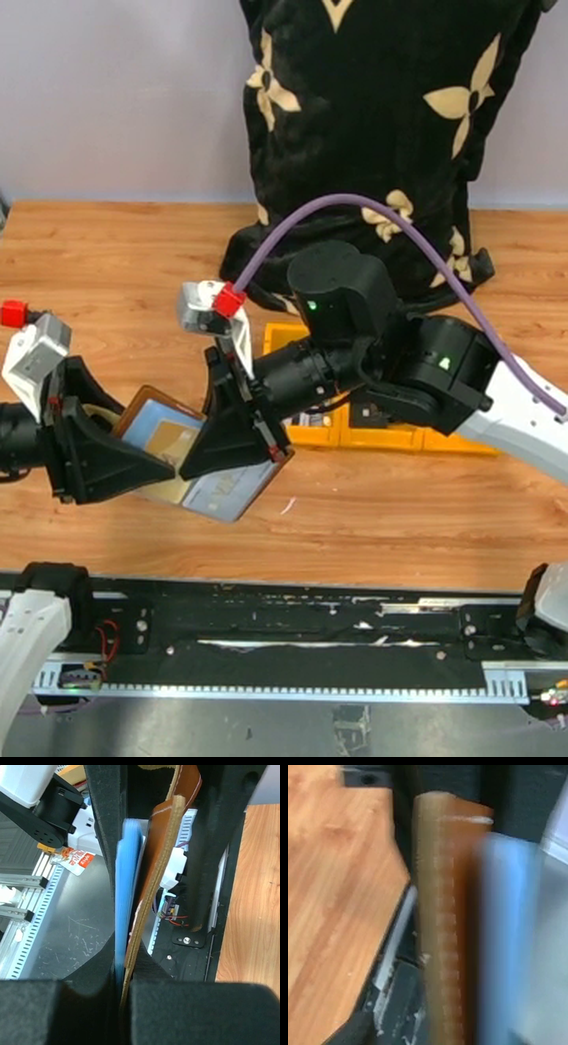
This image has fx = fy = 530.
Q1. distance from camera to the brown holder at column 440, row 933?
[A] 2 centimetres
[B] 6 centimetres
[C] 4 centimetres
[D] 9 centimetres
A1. [D] 9 centimetres

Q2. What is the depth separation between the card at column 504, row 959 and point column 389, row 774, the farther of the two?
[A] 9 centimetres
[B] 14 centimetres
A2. [A] 9 centimetres

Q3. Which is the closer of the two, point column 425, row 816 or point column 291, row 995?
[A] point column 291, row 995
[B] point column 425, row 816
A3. [B] point column 425, row 816

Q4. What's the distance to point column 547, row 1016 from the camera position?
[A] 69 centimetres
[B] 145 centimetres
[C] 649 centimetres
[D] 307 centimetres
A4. [A] 69 centimetres

